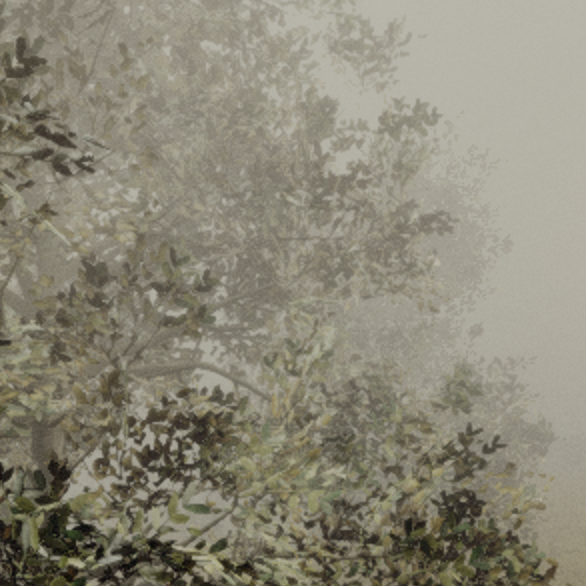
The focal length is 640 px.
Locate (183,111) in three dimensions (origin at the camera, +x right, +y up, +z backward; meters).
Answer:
(-1.67, 2.68, -9.75)

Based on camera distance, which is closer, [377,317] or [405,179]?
[405,179]

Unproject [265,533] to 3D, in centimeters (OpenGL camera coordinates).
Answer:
(-33, -277, -715)

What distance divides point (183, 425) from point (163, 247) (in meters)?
1.93

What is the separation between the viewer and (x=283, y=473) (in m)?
5.65

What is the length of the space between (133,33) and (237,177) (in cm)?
304

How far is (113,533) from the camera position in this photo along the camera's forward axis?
5150 mm

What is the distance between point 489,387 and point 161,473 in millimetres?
16176

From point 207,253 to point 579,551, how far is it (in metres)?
16.3

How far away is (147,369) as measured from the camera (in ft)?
32.0

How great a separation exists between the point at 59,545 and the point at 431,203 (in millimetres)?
20035

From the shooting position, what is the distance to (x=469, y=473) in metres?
7.91

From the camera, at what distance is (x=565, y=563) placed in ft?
61.4

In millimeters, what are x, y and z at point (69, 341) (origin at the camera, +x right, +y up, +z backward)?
(-2177, -486, -6115)

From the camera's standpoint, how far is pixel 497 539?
7513 mm

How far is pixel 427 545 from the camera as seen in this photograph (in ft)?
18.6

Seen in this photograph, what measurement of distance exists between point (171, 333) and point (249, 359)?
2.43m

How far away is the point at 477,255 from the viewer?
22658mm

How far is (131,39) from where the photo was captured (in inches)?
388
